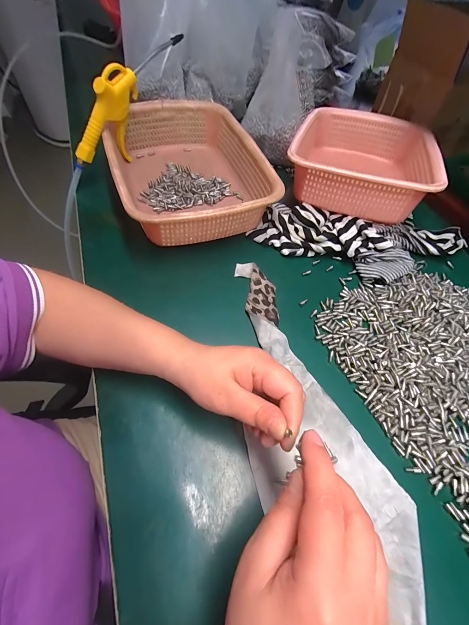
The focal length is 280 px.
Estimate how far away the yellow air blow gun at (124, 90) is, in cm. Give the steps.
Edge pixels: (180, 33), (125, 161)
Physical size ≈ 21.3 cm
Apparent size = √((180 - 125)² + (161 - 33)²) = 139 px
Depth = focal length · physical size / apparent size = 280 · 21.3 / 139 = 42.9 cm
